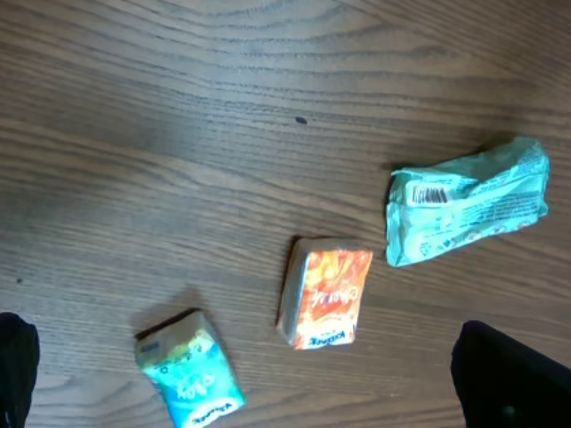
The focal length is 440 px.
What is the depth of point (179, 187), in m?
0.28
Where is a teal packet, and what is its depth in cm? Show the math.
Position in the image: (464, 201)
Endpoints: (388, 221), (547, 178)
Apparent size = sqrt((547 - 388)**2 + (221 - 178)**2) = 165 px
True size ~ 11.9 cm
Distance = focal length * true size / apparent size = 440 * 11.9 / 165 = 31.7 cm
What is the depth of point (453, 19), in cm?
30.5
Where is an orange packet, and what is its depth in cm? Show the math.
Position in the image: (330, 262)
Endpoints: (311, 348), (335, 239)
Apparent size = sqrt((335 - 311)**2 + (348 - 239)**2) = 112 px
True size ~ 7.8 cm
Distance = focal length * true size / apparent size = 440 * 7.8 / 112 = 30.6 cm
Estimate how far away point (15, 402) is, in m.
0.09
